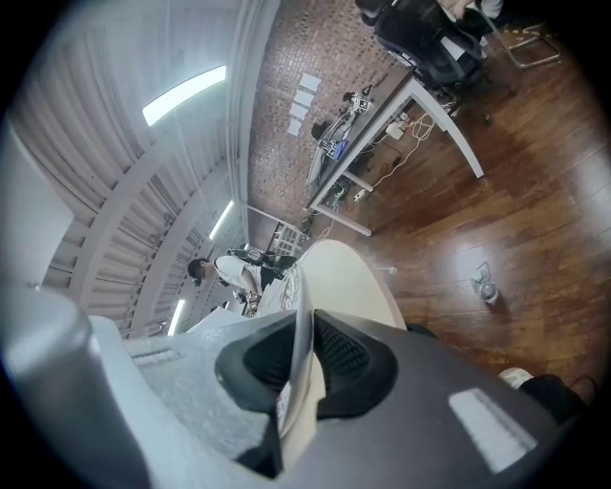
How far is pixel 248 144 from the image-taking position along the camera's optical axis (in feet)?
9.186

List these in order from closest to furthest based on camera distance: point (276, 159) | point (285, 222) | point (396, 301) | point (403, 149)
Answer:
point (396, 301), point (403, 149), point (276, 159), point (285, 222)

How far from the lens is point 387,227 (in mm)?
1263

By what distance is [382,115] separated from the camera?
0.513 m

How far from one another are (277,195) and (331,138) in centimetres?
346.8

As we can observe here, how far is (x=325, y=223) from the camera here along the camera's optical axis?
305.2cm

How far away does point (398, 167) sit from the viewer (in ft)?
4.494

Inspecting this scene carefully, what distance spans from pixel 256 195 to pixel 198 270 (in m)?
3.707

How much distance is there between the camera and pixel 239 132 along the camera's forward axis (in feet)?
8.142

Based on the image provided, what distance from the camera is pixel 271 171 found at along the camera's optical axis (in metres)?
3.402

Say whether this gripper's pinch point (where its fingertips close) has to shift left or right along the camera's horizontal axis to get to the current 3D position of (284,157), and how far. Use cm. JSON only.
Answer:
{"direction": "left", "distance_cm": 57.1}

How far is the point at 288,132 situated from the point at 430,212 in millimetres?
2762

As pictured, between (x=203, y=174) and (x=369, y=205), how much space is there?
11.128 ft

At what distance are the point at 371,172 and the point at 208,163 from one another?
3.310m

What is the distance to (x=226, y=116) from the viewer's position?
5.960ft

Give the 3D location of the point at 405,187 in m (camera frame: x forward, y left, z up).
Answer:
(1.194, -0.913, 0.516)

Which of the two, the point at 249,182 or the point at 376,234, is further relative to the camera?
the point at 249,182

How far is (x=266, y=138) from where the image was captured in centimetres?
260.2

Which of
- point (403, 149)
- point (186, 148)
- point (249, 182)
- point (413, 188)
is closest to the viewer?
point (413, 188)

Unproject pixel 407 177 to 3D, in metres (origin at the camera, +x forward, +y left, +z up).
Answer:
(1.204, -0.961, 0.636)

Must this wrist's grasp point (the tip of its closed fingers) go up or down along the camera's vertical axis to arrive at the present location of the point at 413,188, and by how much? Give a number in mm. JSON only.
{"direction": "up", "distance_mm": 524}

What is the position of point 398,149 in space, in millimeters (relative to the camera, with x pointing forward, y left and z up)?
(1449, -1098, 1140)

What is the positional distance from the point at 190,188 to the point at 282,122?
2.256 metres

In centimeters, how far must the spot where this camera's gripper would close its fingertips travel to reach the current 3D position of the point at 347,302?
16.7

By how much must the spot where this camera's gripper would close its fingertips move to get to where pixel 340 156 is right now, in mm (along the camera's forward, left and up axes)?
(736, -204, 603)

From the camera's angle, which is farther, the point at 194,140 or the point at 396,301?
the point at 194,140
